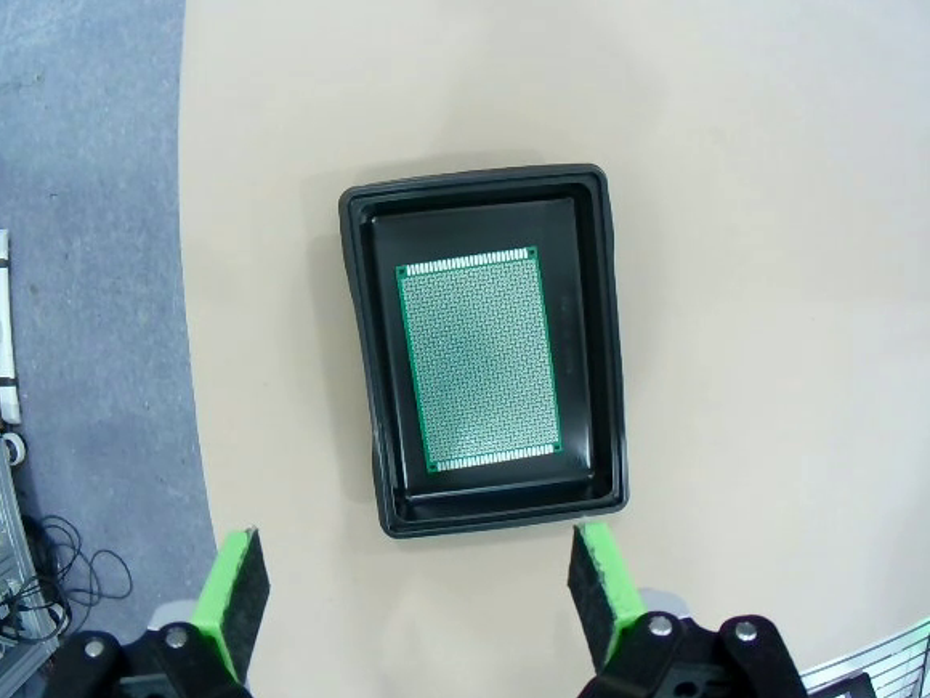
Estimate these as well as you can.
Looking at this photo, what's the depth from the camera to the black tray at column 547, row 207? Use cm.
30.8cm
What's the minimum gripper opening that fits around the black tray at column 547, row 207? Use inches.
5.3in
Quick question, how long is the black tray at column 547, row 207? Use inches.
7.6in
